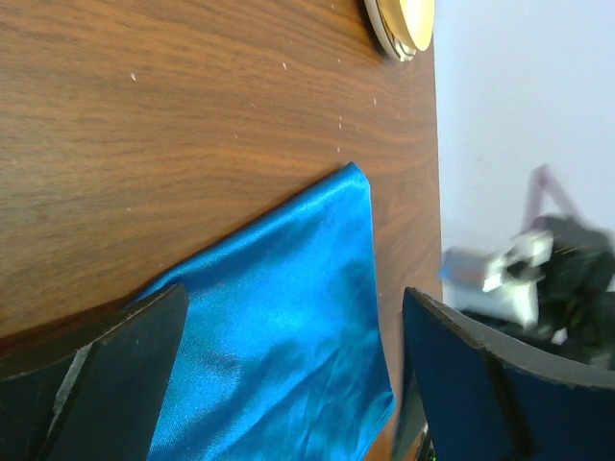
whats the distance gripper tips -> the bright blue satin cloth napkin at x=281, y=376
Roughly is fine.
9 cm away.
